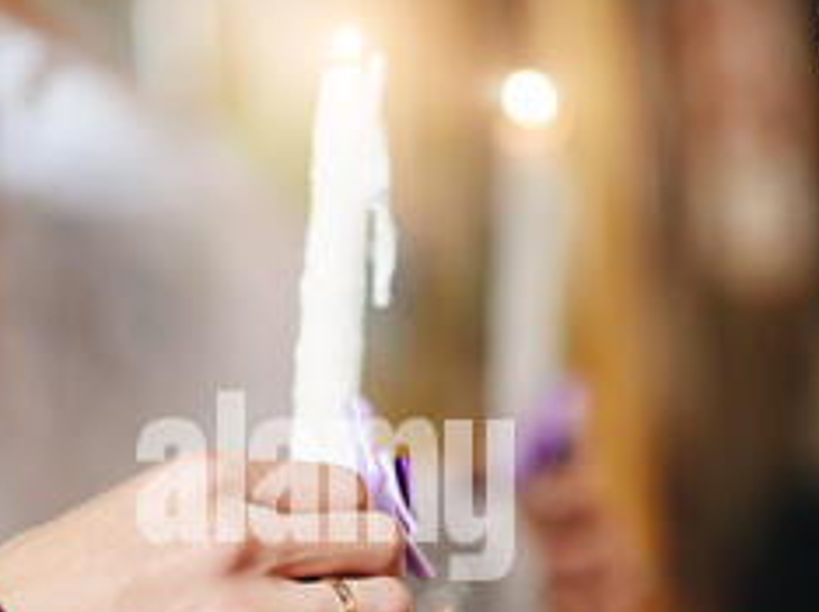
Query: Planning a pinch grasp on the white candle seen at 344,250: how wide is it, in mm? A rough figure will do. Just the number.
Result: 19
Query: Estimate the camera's range to the blurred background candle seen at 530,243. Measure in mm. A rough figure will do. Just the number.
Result: 759
Query: Work out how far the white candle seen at 344,250 is from the camera's viewpoint. Measure in mm. A rough figure will do. Just the number.
Result: 516
